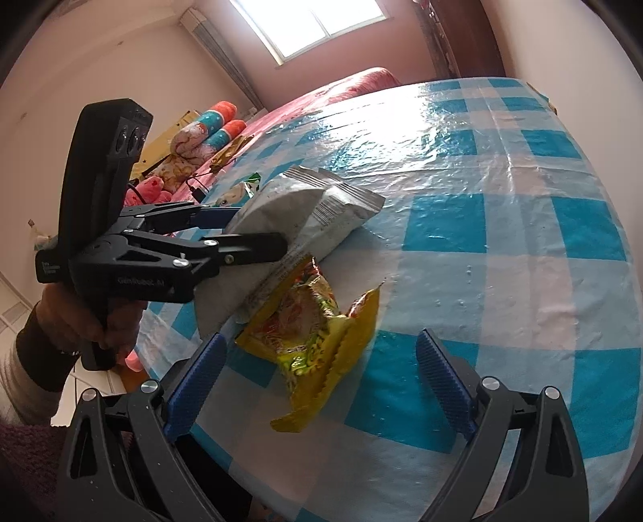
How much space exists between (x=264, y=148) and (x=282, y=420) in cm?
51.2

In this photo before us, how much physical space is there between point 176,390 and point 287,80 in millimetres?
3321

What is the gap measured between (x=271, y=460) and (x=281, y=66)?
10.987ft

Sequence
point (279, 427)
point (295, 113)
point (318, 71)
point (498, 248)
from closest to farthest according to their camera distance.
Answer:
point (279, 427) → point (498, 248) → point (295, 113) → point (318, 71)

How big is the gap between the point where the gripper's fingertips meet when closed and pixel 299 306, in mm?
23

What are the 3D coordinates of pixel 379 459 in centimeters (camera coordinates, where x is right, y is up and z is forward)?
(2.7, -9.2, 8.9)

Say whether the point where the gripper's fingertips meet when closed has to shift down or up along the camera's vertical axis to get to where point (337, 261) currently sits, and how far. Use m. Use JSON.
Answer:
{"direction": "up", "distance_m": 0.040}

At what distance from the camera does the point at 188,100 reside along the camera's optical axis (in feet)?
7.053

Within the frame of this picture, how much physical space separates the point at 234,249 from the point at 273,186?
5.3 centimetres

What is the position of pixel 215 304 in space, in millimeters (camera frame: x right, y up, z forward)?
(-69, -25, 146)

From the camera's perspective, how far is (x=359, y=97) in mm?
429

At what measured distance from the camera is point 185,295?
10.1 centimetres

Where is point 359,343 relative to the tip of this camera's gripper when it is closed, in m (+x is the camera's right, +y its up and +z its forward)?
(0.015, 0.002, -0.023)

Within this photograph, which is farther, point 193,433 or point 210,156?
point 210,156

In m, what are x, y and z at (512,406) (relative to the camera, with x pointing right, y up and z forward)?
(0.060, -0.045, 0.052)

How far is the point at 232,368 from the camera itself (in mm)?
165

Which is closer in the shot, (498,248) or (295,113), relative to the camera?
(498,248)

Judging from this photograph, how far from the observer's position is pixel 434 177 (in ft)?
0.605

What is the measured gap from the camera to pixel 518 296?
3.99 inches

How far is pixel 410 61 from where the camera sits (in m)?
1.758

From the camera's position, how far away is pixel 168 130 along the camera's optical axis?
2017 millimetres

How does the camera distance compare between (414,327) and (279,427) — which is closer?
(279,427)

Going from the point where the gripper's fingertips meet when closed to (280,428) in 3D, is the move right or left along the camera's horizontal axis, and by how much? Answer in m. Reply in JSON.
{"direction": "left", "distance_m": 0.020}

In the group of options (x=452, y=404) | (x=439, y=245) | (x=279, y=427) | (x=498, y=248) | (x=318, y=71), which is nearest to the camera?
(x=452, y=404)

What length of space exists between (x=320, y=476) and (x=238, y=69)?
11.763 feet

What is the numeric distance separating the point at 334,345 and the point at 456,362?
50mm

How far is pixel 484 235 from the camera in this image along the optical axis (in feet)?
0.435
